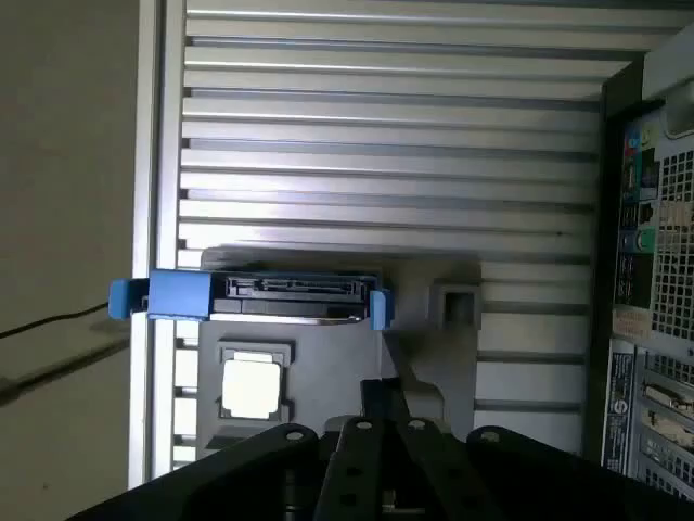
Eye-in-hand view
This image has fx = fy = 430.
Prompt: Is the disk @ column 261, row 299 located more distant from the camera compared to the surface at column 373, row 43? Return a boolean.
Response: false

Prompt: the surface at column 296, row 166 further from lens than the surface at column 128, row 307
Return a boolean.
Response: true

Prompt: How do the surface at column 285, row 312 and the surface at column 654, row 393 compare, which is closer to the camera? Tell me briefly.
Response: The surface at column 285, row 312 is nearer.

